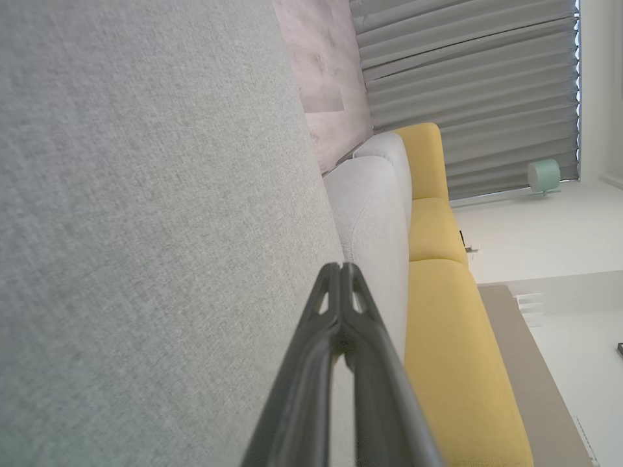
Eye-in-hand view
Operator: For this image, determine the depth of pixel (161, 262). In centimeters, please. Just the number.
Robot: 14.8
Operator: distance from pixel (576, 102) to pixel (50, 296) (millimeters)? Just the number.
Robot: 4065
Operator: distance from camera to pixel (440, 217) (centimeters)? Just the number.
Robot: 219.2
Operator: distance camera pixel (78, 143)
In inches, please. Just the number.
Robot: 4.9
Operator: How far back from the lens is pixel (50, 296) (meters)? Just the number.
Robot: 0.108
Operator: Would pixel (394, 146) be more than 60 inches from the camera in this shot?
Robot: Yes.
